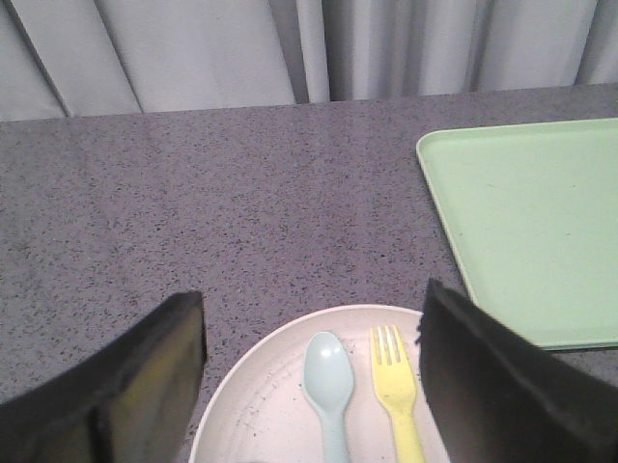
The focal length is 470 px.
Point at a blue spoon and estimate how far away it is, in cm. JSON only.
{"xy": [328, 381], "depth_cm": 30.4}
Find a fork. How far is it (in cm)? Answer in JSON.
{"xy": [397, 391], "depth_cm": 29.8}
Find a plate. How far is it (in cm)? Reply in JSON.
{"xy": [280, 386], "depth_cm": 31.1}
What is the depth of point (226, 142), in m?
0.541
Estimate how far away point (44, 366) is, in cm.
33.3
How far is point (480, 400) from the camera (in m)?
0.085
